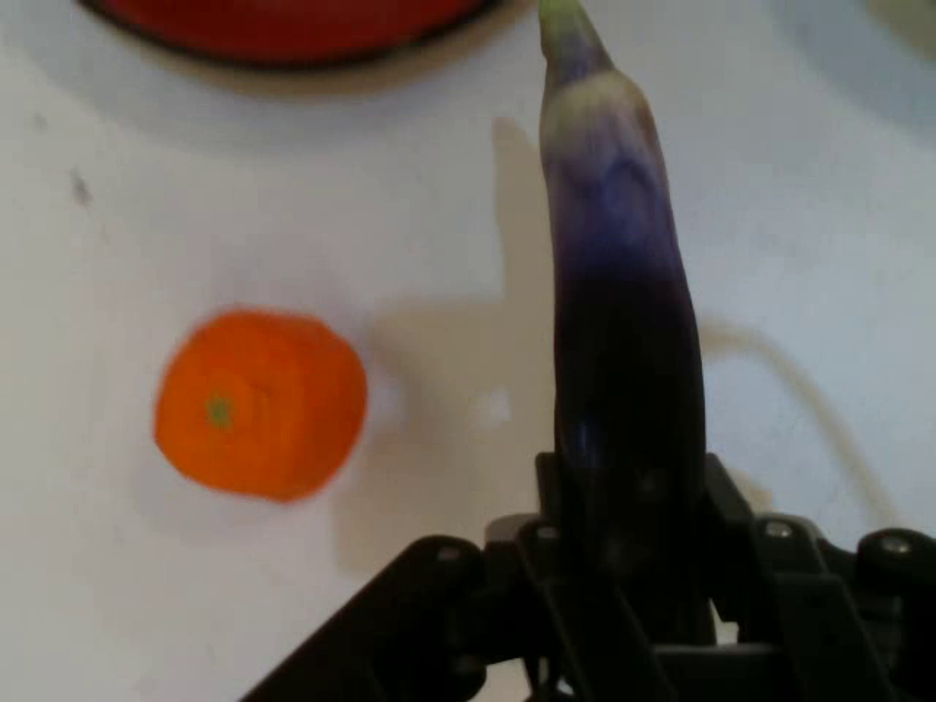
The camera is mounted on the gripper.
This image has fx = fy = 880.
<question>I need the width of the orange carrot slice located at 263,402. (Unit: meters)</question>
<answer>0.067 m</answer>
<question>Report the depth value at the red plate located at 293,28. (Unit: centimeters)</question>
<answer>29.4 cm</answer>
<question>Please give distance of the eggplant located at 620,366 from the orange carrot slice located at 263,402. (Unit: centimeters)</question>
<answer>14.2 cm</answer>
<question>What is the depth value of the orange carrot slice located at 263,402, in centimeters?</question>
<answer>26.3 cm</answer>
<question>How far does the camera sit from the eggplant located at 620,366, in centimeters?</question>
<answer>15.1 cm</answer>
